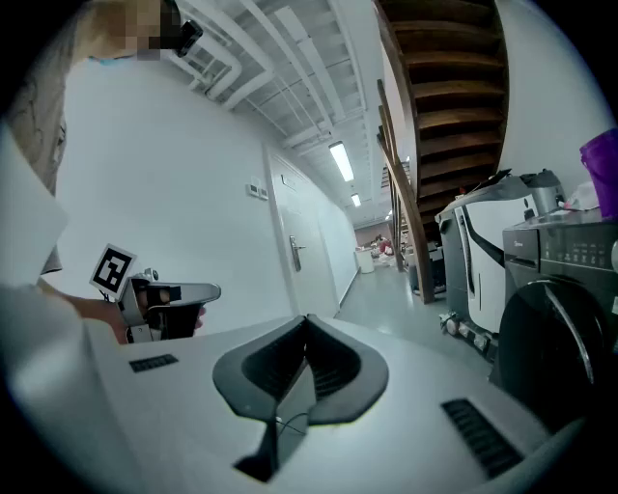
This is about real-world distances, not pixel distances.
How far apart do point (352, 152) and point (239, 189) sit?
232.0cm

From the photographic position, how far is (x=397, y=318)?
55.86 inches

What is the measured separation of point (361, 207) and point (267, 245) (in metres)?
3.914

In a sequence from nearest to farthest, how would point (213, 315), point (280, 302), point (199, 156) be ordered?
point (213, 315)
point (199, 156)
point (280, 302)

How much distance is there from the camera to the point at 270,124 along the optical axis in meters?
1.506

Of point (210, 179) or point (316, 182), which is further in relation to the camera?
point (316, 182)

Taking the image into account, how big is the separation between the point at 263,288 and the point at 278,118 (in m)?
1.827

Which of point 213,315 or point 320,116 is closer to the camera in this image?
point 213,315

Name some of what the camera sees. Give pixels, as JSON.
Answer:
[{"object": "washing machine", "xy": [565, 314]}]

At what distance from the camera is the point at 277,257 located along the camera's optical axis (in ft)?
3.694

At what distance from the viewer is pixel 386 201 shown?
406.9 cm

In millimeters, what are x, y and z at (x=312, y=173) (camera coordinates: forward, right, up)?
(2551, 73, 1359)

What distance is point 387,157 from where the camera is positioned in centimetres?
158.7

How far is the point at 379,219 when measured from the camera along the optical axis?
428.7 cm

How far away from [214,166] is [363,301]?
2.504 m

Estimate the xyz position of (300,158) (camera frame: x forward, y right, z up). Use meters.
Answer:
(2.162, -0.125, 1.421)

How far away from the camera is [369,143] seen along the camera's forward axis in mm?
1899

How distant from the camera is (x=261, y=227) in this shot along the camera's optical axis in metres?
1.033
